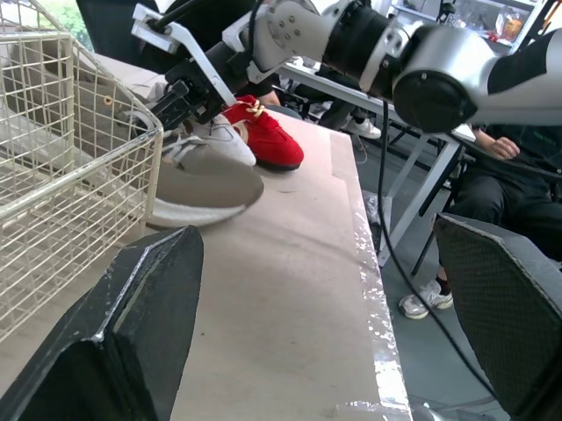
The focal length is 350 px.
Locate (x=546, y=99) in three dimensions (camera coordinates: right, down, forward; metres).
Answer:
(0.182, -0.077, 0.237)

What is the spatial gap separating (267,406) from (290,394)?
0.017 metres

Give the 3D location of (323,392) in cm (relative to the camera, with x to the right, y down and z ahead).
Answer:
(2.6, 11.6, 21.9)

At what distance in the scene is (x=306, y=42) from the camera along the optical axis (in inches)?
11.41

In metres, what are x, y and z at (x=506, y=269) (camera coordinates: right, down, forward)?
(0.044, 0.012, 0.068)

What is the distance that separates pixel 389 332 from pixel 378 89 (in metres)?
0.205

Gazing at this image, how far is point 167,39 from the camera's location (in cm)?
27.4

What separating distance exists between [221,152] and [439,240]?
0.277m

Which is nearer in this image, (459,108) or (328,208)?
(459,108)

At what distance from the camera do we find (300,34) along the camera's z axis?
0.940 feet

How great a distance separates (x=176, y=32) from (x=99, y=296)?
0.266m

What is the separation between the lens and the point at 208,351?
218 mm

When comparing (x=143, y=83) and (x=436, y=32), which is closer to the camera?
(x=436, y=32)

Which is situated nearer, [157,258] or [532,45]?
[157,258]

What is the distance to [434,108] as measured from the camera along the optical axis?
27.4 centimetres

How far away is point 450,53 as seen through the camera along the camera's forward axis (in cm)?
25.6

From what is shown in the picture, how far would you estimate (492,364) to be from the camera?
73 mm

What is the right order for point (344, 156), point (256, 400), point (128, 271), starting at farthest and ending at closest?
point (344, 156) → point (256, 400) → point (128, 271)

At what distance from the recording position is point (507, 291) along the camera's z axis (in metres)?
0.068

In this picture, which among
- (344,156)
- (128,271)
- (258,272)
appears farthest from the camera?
(344,156)

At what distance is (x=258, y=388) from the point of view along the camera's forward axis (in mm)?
208

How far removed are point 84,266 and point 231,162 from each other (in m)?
0.164

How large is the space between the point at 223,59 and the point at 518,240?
0.919ft
